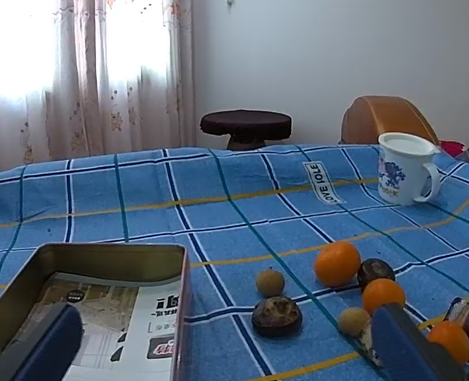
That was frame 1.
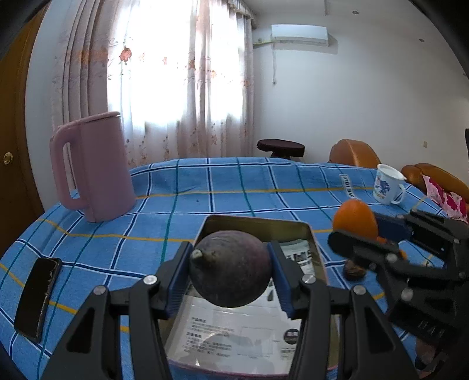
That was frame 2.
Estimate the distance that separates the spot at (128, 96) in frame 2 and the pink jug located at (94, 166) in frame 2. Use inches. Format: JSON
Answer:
{"estimate_in": 31.3}
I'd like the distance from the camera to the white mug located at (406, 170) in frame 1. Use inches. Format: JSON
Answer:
{"estimate_in": 19.1}
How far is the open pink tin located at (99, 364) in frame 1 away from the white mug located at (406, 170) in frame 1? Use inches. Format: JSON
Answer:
{"estimate_in": 18.8}
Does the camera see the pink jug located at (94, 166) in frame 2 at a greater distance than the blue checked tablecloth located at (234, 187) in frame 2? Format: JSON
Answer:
{"estimate": false}
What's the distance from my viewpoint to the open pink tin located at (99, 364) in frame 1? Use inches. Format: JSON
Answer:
{"estimate_in": 8.7}
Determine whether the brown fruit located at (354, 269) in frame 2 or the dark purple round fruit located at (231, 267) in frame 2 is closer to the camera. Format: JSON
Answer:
{"estimate": "dark purple round fruit"}
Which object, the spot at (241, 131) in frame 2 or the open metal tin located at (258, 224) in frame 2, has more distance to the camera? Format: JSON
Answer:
{"estimate": "spot at (241, 131) in frame 2"}
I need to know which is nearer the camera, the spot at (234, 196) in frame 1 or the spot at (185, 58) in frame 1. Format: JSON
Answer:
{"estimate": "spot at (234, 196) in frame 1"}
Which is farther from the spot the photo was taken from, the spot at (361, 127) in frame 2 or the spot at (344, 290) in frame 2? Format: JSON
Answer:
{"estimate": "spot at (361, 127) in frame 2"}
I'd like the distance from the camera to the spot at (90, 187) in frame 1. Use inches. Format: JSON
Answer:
{"estimate_in": 19.0}
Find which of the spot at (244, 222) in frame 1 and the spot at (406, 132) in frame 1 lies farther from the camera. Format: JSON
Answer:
{"estimate": "spot at (406, 132) in frame 1"}
